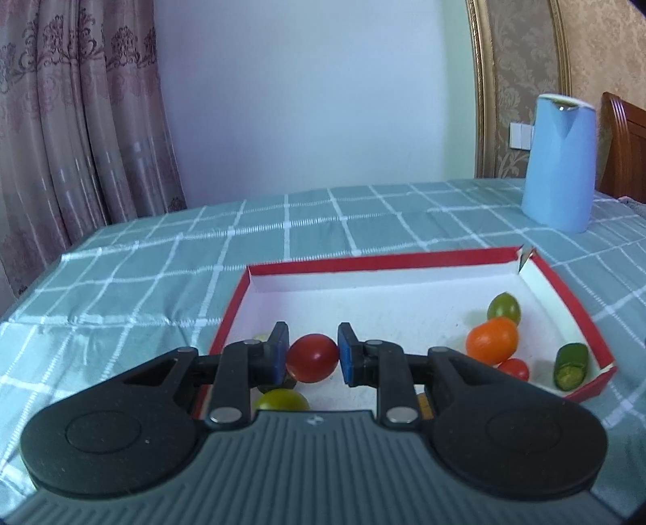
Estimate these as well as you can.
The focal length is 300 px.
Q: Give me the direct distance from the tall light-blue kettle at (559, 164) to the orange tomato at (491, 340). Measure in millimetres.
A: 390
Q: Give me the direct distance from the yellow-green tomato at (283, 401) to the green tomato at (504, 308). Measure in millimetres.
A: 189
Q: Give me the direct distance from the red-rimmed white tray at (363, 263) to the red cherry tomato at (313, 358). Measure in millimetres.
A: 191
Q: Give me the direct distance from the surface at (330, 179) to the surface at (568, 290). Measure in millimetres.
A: 981
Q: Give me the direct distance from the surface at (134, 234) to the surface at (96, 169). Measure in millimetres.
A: 509
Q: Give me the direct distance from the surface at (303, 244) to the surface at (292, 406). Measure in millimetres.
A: 272
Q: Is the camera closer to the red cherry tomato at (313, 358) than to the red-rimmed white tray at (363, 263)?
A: yes
